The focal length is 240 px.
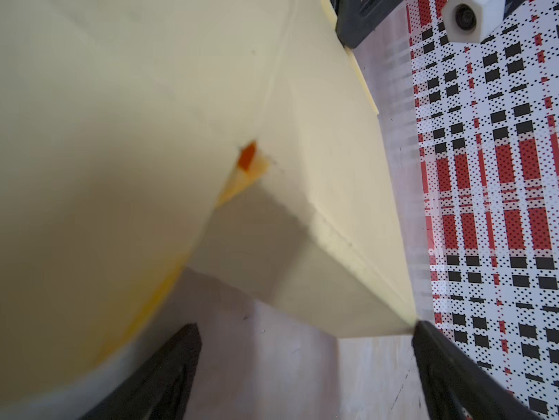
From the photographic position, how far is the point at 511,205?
1.292 feet

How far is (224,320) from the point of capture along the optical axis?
0.115 meters

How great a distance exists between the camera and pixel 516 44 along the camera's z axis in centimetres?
39.2

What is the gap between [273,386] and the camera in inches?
5.19

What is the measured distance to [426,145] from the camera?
0.501 m

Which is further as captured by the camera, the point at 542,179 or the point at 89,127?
the point at 542,179

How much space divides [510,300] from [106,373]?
1.893ft

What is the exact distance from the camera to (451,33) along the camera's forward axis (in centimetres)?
18.0

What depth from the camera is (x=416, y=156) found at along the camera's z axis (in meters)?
0.425

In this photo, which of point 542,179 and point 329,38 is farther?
point 542,179

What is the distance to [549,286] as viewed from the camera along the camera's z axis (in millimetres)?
354

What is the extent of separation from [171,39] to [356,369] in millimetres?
233

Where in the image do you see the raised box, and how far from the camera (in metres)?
(108, 146), 0.045 metres

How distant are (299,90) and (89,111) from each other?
0.051m

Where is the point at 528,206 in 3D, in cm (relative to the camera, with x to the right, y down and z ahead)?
(44.6, -0.6, 37.7)

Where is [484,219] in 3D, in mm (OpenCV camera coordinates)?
(402, 17, 423)

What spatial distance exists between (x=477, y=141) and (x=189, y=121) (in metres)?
0.578

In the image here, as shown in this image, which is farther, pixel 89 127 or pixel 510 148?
pixel 510 148
